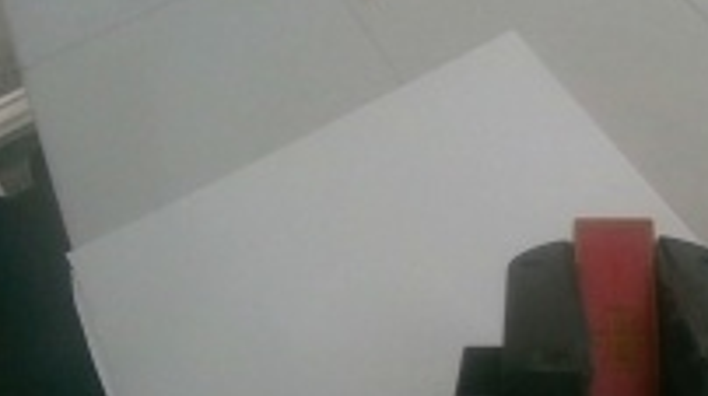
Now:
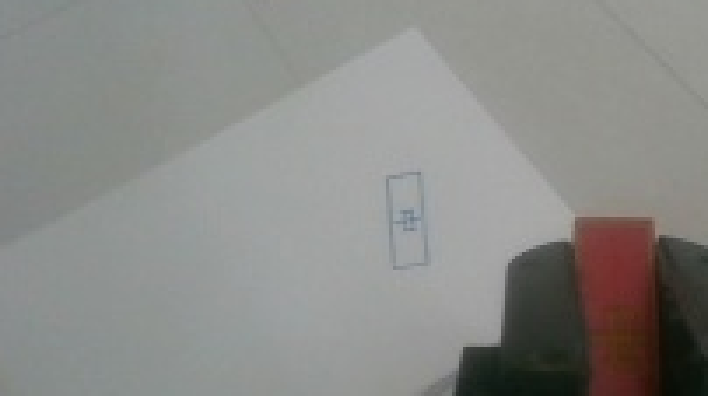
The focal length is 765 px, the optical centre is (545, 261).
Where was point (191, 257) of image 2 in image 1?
[294, 247]
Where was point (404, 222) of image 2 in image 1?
[506, 220]
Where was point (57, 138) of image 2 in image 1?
[162, 128]
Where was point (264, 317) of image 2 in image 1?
[367, 308]
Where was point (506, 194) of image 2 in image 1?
[608, 195]
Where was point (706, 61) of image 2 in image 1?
out of view
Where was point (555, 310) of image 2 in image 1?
on the gripper
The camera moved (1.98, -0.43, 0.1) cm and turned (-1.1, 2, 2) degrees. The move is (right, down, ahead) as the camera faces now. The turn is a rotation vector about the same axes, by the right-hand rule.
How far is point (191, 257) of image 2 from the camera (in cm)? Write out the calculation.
Same point in image 1: (294, 247)
Lens distortion: small
Without the rotation = (294, 247) rotated by (1.1, -2, -2) degrees = (263, 241)
Shift in x = 263 − 191 = 72 px
Pixels from centre = 263 − 545 = -282 px
Depth = (focal length × move right − pixels from centre × move ahead) / shift = (765 × 1.98 − (-282) × 0.1) / 72 = (1514.7 − (-28.2)) / 72 = 1542.9 / 72 = 21.4 cm
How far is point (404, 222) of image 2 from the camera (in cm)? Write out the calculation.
Same point in image 1: (506, 220)
Lens distortion: small
Without the rotation = (506, 220) rotated by (1.1, -2, -2) degrees = (477, 207)
Shift in x = 477 − 404 = 73 px
Pixels from centre = 477 − 545 = -68 px
Depth = (focal length × move right − pixels from centre × move ahead) / shift = (765 × 1.98 − (-68) × 0.1) / 73 = (1514.7 − (-6.8)) / 73 = 1521.5 / 73 = 20.8 cm
